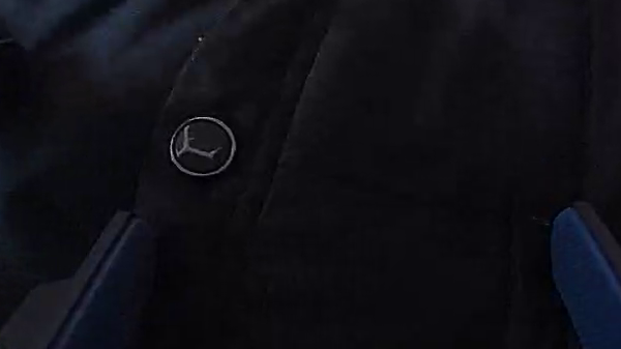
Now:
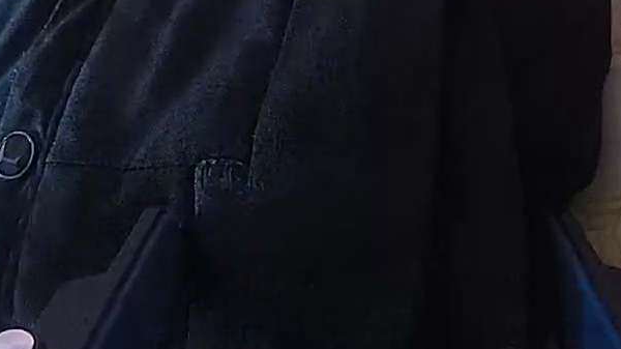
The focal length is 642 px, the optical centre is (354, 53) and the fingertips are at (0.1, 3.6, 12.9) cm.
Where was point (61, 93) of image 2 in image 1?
[285, 85]
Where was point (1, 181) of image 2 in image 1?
[183, 176]
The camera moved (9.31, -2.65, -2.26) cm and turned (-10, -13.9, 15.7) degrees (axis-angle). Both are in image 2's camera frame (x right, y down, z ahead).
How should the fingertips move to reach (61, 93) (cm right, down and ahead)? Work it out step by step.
Match in image 1: (285, 85)
Lens distortion: noticeable, but triangulation still works here
With the camera's turn undone = (285, 85) rotated by (10, 13.9, -15.7) degrees = (436, -31)
Disparity in x = 436 - 61 = 375 px
Pixels from centre = 436 - 354 = 82 px
Depth = (focal length * move right - pixels from centre * move ahead) / disparity = (642 * 9.31 - 82 * (-2.26)) / 375 = (5977.02 - (-185.32)) / 375 = 6162.34 / 375 = 16.4 cm
Right of the camera ≈ -8.1 cm
Down from the camera ≈ 1.1 cm
From the fingertips = (right, down, depth) - fingertips = (-8.1, 1.1, 16.4) - (0.1, 3.6, 12.9) = (-8.2, -2.5, 3.5) cm
Would the fingertips close on that exact spot? no
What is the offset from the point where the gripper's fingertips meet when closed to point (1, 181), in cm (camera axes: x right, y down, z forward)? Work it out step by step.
Match in image 1: (183, 176)
Lens distortion: too large to triangulate
Depth ≈ 15.2 cm
Right of the camera ≈ -9.5 cm
Down from the camera ≈ 3.5 cm
From the fingertips = (right, down, depth) - fingertips = (-9.5, 3.5, 15.2) - (0.1, 3.6, 12.9) = (-9.6, -0.1, 2.3) cm
Would the fingertips close on that exact spot? no
